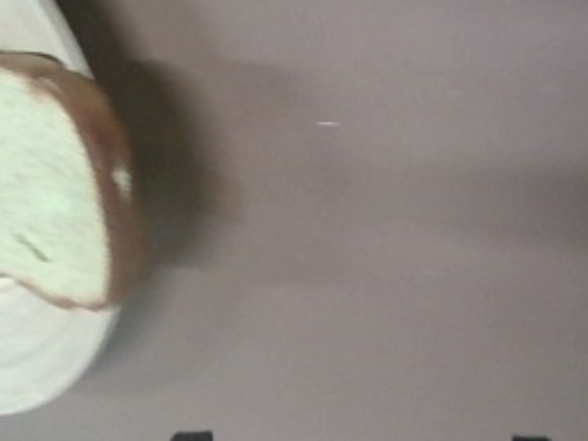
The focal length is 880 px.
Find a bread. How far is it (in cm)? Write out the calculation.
Location: (41, 166)
Endpoints: (10, 54), (78, 307)
Apparent size = sqrt((78 - 10)**2 + (307 - 54)**2) = 262 px
True size ~ 11.0 cm
Distance from the camera = focal length * true size / apparent size = 880 * 11.0 / 262 = 36.9 cm
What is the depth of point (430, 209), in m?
0.37
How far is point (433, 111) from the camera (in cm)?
35.3
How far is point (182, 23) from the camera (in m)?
0.39
